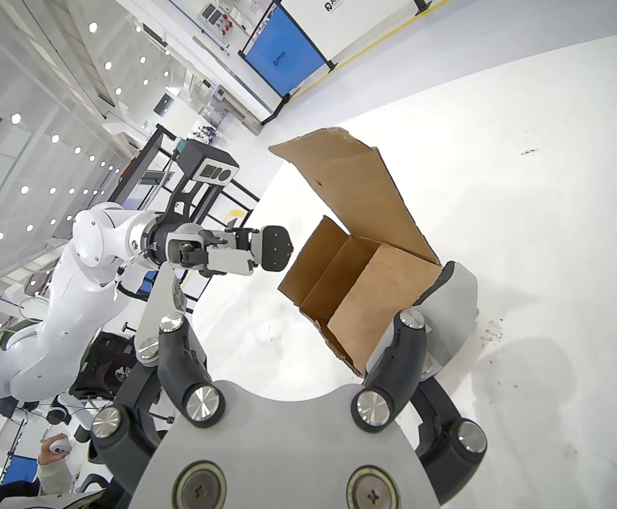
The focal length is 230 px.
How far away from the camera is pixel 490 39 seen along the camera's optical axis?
3.916 feet

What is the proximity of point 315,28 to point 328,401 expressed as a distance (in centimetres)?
376.9

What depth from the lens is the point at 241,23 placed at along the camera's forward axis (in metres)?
3.25

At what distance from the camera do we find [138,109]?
13.863ft

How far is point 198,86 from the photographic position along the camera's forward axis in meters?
3.99

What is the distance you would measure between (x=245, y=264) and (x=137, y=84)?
18.750 ft

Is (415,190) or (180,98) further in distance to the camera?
(180,98)

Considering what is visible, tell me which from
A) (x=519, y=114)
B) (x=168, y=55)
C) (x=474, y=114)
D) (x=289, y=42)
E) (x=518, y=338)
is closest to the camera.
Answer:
(x=518, y=338)

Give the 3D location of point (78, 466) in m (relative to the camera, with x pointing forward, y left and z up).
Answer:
(2.245, 2.538, -2.595)

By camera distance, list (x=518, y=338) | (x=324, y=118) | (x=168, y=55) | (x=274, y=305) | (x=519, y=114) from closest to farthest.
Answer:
(x=518, y=338)
(x=519, y=114)
(x=274, y=305)
(x=324, y=118)
(x=168, y=55)

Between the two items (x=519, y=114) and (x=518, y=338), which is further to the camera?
(x=519, y=114)

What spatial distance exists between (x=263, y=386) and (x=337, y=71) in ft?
11.86

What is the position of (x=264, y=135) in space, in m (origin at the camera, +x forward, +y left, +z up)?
(3.937, 0.604, 1.851)

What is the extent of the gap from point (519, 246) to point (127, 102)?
19.243ft

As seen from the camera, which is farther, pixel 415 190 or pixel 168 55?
pixel 168 55

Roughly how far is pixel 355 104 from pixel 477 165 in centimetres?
219.1

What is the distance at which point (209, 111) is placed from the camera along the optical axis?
13.529 ft

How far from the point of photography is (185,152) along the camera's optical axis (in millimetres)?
237

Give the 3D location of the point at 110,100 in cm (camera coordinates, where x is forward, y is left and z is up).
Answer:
(415.0, 360.9, 271.4)

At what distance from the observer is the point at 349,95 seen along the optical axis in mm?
2229

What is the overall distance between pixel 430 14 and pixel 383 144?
2.65 m

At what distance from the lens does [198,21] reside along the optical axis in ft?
10.18

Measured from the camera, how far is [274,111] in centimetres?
388.4
